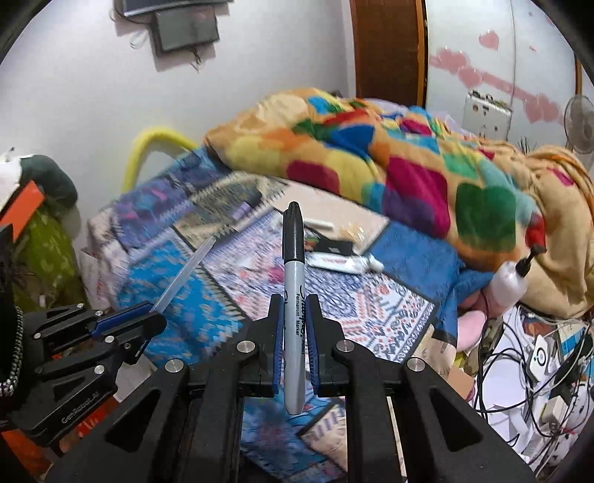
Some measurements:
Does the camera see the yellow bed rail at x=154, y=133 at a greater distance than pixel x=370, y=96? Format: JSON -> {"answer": false}
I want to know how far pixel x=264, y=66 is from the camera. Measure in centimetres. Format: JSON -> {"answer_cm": 134.0}
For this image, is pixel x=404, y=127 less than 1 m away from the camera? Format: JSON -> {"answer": true}
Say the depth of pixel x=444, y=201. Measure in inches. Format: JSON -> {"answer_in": 14.1}
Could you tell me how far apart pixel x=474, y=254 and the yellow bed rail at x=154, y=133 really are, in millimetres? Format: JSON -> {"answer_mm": 1409}
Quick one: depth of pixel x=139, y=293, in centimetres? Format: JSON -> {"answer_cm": 33.7}
